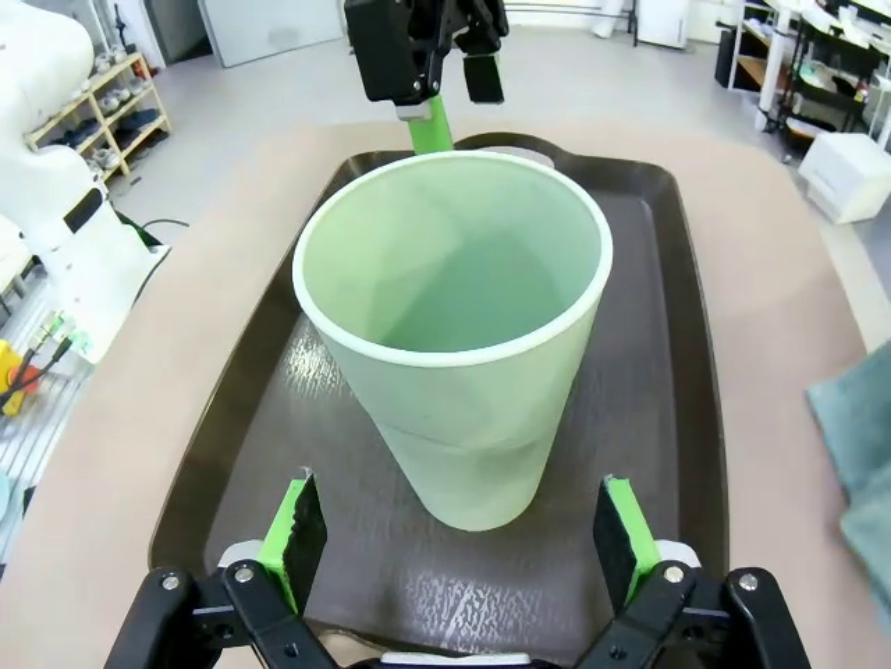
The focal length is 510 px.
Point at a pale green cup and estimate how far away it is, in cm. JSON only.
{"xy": [453, 271], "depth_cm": 17.9}
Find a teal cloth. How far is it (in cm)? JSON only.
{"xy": [852, 404], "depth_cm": 24.5}
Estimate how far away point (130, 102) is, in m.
2.351
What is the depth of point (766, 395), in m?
0.266
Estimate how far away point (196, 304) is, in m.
0.369
